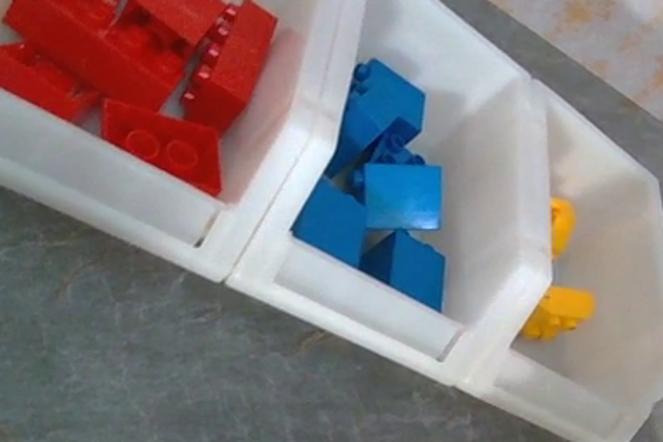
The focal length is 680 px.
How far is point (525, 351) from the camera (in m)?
0.412
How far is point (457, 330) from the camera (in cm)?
31.3
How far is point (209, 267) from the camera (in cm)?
26.0
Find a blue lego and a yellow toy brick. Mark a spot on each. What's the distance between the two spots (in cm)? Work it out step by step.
Blue lego: pixel (410, 266), depth ≈ 32.8 cm
Yellow toy brick: pixel (563, 309), depth ≈ 39.8 cm
Gap across the image ≈ 9.1 cm
Depth gap = 39.8 − 32.8 = 7.0 cm
Distance = √(gap across the image² + depth gap²) = √(9.1² + 7.0²) = 11.5 cm
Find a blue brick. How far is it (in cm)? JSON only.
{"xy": [386, 103], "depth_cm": 34.6}
